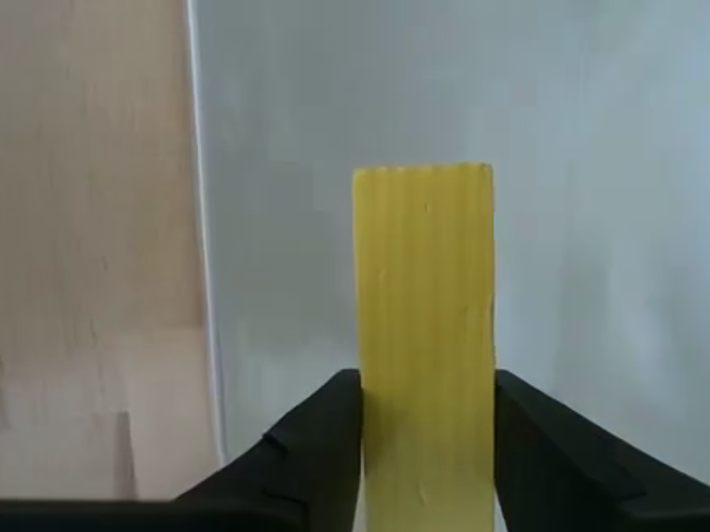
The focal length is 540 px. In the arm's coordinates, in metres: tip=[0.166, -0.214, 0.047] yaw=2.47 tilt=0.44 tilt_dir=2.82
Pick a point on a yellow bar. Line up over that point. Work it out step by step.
Yellow bar: pixel (423, 334)
Going straight down, the gripper lands at: (431, 398)
Gap right in the picture ≈ -0.007 m
Gap up in the picture ≈ 0.016 m
Picture right, in the arm's axes = (cos(yaw), sin(yaw)) = (cos(2.47), sin(2.47)) = (-0.783, 0.622)
Picture up, in the arm's axes = (-sin(yaw), cos(yaw)) = (-0.622, -0.783)
Move = gap right · picture right + gap up · picture up = -0.007 · (-0.783, 0.622) + 0.016 · (-0.622, -0.783) = (-0.004, -0.017) m
New position = tip + move = (0.166, -0.214) + (-0.004, -0.017) = (0.162, -0.231) m
Distance to move = √((-0.004)² + (-0.017)²) = 0.017 m
Lined up to begin with (within 0.02 m)? 0.017 < 0.02, so yes
